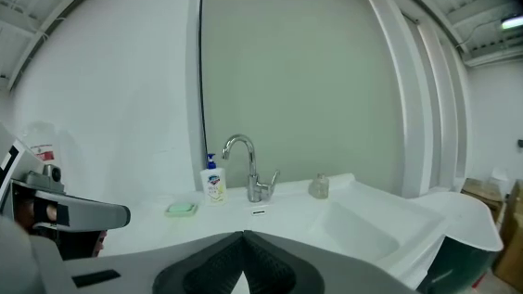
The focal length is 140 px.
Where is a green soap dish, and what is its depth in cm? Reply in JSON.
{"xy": [187, 209], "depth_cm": 49.8}
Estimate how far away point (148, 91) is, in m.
0.518
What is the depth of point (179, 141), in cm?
55.7
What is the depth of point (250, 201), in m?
0.541
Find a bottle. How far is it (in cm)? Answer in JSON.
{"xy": [211, 176], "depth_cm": 49.8}
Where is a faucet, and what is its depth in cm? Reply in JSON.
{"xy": [259, 191], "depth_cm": 51.8}
